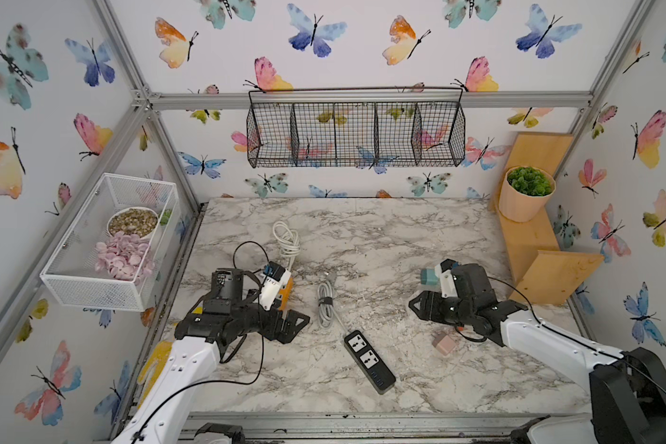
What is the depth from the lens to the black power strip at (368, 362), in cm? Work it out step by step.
Edges: (345, 334), (391, 389)
Real size ≈ 16.9 cm
Size in the image = √((391 - 345)² + (389 - 334)²) = 72 px
Focal length ≈ 360 px
Distance = focal length × real size / size in the image = 360 × 16.9 / 72 = 84.5 cm
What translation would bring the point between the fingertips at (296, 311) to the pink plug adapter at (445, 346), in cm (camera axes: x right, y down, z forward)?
36.1, 10.4, 8.9
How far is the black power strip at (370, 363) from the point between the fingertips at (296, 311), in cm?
22.3
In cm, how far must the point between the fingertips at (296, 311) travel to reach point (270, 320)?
10.6
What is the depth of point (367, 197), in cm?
126.2
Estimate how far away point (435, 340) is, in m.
0.908
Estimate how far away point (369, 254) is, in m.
1.103
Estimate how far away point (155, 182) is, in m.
0.770
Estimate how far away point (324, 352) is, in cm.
90.7
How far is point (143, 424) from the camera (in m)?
0.430
